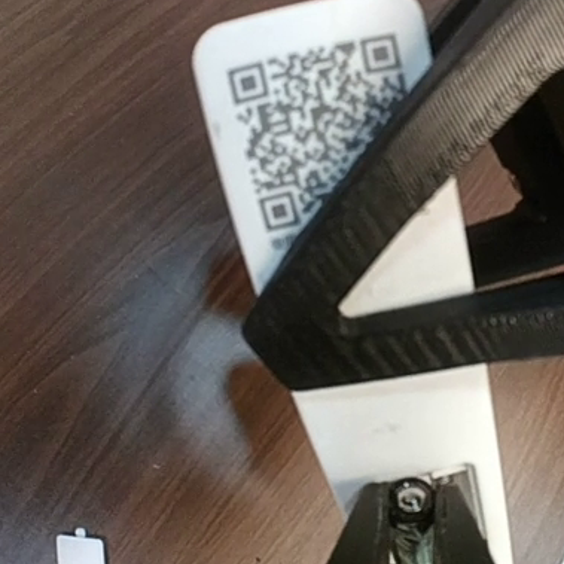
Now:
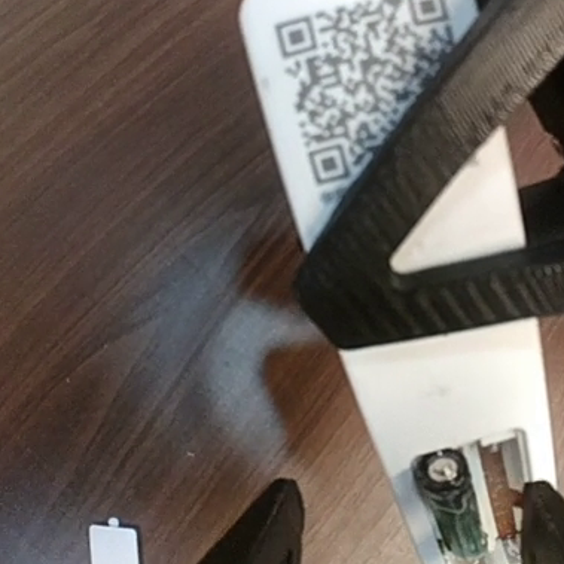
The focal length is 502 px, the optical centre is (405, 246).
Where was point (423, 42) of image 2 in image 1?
[375, 90]
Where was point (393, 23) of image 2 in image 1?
[345, 70]
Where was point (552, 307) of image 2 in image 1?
[498, 355]
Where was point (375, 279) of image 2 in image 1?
[323, 326]
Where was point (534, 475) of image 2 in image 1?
[485, 502]
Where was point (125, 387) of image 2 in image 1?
[92, 399]
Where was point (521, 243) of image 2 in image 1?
[470, 289]
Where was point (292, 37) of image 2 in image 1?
[244, 84]
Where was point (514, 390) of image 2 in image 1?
[463, 424]
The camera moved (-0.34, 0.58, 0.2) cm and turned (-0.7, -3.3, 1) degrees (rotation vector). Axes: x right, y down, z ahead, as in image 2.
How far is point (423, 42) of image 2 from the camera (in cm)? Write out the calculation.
Same point in image 1: (375, 90)
Lens distortion: too large to triangulate
Estimated depth ~ 6.9 cm
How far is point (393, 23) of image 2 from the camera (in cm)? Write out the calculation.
Same point in image 1: (345, 70)
Lens distortion: too large to triangulate
Estimated depth ~ 6.8 cm
